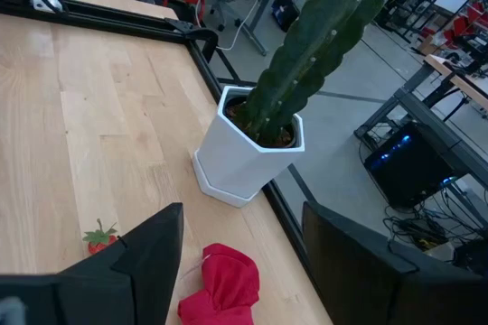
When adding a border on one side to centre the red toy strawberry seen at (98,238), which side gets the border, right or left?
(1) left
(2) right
(1) left
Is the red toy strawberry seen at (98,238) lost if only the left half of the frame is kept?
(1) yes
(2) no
(2) no
